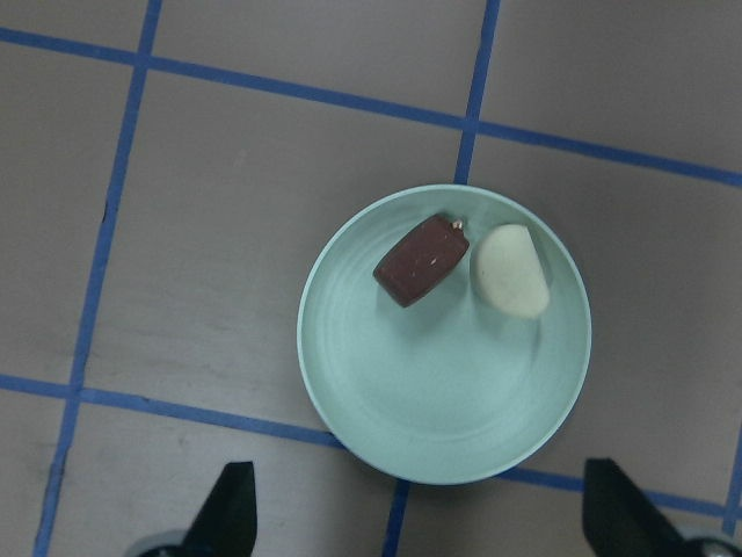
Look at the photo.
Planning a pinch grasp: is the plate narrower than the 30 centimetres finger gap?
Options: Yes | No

Yes

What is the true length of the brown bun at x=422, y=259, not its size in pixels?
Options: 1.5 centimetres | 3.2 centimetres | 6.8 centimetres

6.8 centimetres

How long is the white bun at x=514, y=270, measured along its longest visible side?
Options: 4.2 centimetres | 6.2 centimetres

6.2 centimetres

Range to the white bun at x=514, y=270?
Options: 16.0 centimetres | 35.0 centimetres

35.0 centimetres

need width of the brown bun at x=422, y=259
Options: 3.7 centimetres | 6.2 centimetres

3.7 centimetres

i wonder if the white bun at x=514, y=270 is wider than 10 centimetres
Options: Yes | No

No

